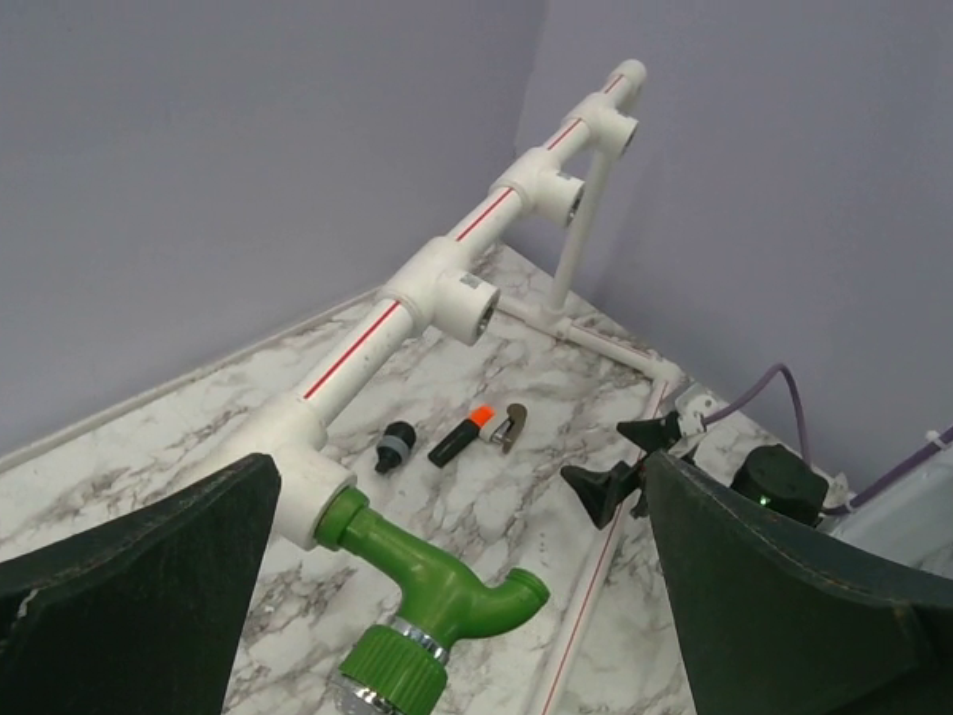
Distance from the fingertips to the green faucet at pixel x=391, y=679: 0.118 meters.
